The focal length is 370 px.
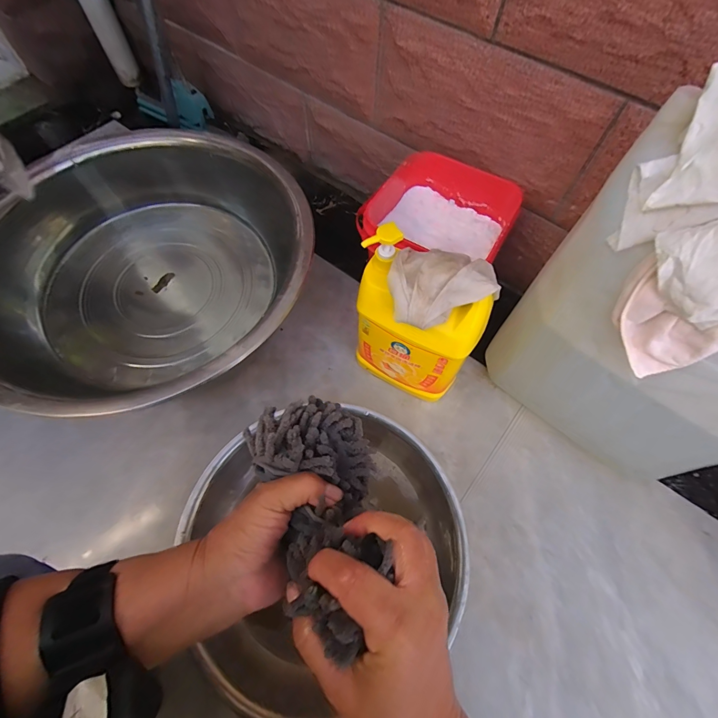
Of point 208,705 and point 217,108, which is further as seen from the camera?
point 217,108

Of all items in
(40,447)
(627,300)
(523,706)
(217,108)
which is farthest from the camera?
(217,108)

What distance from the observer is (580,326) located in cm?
44.6

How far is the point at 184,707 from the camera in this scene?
413mm

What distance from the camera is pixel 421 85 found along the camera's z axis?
0.62 meters

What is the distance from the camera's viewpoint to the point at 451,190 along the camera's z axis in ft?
2.36

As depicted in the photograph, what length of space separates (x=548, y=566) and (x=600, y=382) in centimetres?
31.4

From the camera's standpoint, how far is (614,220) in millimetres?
364

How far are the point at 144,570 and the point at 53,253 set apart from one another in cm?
68.1

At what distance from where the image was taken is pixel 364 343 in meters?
0.64

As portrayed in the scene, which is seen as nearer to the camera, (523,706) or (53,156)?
(523,706)

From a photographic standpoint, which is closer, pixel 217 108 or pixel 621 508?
pixel 621 508

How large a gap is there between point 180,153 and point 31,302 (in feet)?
2.58

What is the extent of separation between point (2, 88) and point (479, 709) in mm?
1712

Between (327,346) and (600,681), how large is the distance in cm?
67.2

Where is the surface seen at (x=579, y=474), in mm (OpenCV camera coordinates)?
(385, 201, 640)

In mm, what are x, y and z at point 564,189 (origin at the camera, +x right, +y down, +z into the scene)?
(336, -277, 598)

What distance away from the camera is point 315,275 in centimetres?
80.5

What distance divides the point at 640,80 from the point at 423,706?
26.04 inches

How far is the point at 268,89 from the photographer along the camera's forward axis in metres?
0.86

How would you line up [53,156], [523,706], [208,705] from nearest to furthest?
[208,705] → [523,706] → [53,156]

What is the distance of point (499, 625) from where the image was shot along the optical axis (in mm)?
555

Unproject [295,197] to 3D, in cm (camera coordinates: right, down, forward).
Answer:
(-11.5, -29.3, 66.4)
